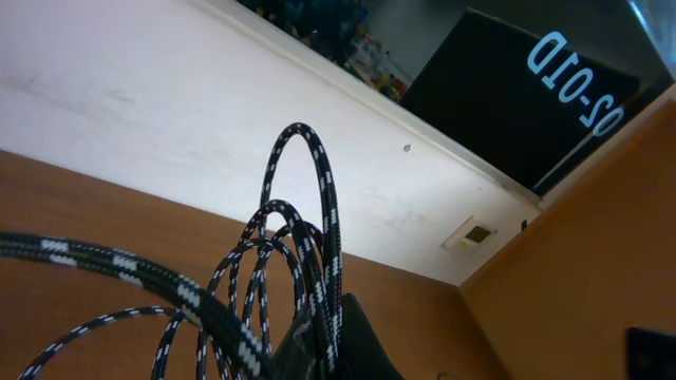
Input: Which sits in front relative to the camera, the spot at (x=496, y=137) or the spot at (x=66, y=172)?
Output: spot at (x=66, y=172)
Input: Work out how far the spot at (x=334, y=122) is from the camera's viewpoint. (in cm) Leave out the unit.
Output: 67.4
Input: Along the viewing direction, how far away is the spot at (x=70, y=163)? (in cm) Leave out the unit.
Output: 59.4
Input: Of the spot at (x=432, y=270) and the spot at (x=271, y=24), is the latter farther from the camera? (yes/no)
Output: No.
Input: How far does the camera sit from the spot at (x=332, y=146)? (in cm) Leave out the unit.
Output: 70.7
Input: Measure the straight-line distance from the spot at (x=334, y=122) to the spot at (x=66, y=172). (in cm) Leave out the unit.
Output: 48.6
